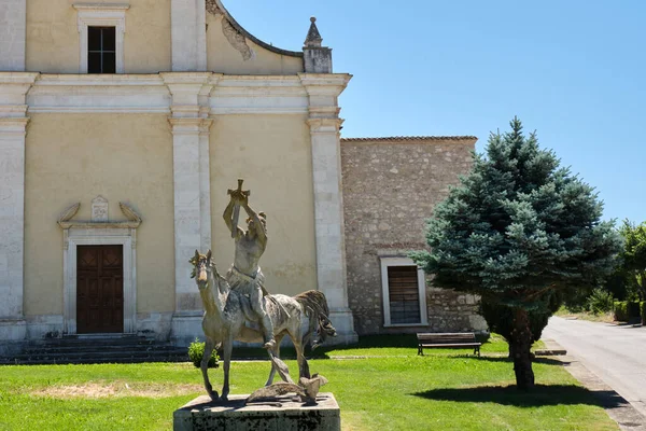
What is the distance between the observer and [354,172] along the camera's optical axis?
2397 centimetres

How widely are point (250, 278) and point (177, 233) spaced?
12297mm

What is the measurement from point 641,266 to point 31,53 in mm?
26257

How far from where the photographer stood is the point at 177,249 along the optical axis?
20312 mm

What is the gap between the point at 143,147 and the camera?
68.4 feet

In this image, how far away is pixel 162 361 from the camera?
59.2 ft

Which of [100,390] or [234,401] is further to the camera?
[100,390]

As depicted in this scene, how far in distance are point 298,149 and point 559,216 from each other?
1010cm

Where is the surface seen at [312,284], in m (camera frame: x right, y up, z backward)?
(-0.30, -2.02, -20.92)

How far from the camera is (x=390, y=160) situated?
24094mm

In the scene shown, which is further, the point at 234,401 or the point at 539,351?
the point at 539,351

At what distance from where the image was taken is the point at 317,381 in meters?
7.93

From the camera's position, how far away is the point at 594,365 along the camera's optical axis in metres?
17.2

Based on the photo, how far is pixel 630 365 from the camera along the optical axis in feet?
56.4

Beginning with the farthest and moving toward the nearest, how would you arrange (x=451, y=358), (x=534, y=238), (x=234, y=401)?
(x=451, y=358) → (x=534, y=238) → (x=234, y=401)

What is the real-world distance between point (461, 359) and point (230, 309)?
1076cm

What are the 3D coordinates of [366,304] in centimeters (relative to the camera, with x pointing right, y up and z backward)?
(142, -289, -2339)

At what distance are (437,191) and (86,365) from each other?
41.9ft

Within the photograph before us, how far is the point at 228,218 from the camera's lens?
8641 millimetres

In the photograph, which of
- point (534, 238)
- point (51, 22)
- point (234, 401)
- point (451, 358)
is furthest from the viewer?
point (51, 22)

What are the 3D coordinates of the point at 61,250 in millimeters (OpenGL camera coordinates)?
(-7283, -976, -20078)

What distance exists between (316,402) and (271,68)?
15.5 meters

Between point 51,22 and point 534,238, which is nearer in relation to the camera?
point 534,238
